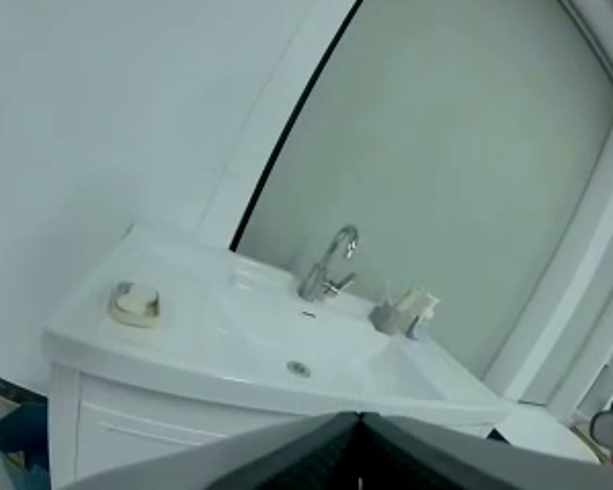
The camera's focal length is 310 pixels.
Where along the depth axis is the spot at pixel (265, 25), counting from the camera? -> 0.742 m.
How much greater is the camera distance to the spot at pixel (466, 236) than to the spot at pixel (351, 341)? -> 0.305 m.
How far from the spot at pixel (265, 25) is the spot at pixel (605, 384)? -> 3.575 m.
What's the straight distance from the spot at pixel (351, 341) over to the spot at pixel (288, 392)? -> 0.494 m.
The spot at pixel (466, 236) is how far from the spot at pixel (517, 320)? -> 0.711 m.
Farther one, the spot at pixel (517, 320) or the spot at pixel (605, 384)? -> The spot at pixel (605, 384).
